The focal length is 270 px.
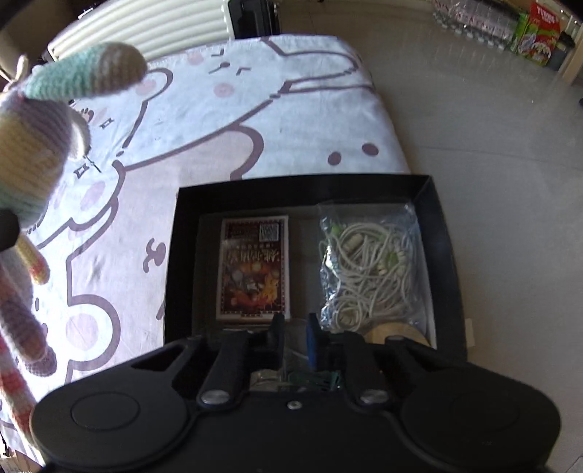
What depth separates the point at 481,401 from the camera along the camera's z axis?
0.044m

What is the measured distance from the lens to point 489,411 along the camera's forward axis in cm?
3.9

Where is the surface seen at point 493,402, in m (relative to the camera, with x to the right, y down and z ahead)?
(0.047, 0.036, 0.042)

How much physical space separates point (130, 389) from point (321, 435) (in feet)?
0.152

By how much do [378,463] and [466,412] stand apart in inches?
0.96

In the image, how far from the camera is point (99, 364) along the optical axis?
0.710ft

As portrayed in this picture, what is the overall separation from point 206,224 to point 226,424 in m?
0.235

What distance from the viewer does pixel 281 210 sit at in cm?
26.1

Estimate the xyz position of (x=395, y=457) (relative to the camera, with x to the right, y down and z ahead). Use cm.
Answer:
(1.8, 3.8, 3.5)

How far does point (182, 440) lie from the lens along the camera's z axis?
0.128 ft

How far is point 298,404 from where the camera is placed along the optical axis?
53 mm

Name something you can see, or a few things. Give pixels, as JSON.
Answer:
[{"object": "black box", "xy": [175, 255]}, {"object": "doll", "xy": [26, 153]}, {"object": "red card pack", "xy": [255, 266]}, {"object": "yellow disc", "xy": [394, 333]}]

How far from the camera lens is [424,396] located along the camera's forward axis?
5.0 cm

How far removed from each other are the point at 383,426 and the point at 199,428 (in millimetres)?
38

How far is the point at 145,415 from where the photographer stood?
43 mm
